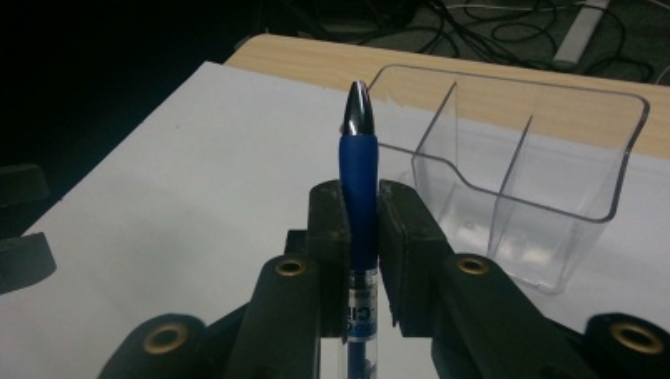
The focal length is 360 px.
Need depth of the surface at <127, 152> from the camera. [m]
About 0.413 metres.
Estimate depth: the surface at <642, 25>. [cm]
About 119.2 centimetres.
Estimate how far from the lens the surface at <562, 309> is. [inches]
About 8.2 inches.
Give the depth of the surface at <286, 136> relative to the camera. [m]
About 0.357 metres.
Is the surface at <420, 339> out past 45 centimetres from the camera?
No.
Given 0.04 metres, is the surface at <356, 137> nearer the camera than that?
No.
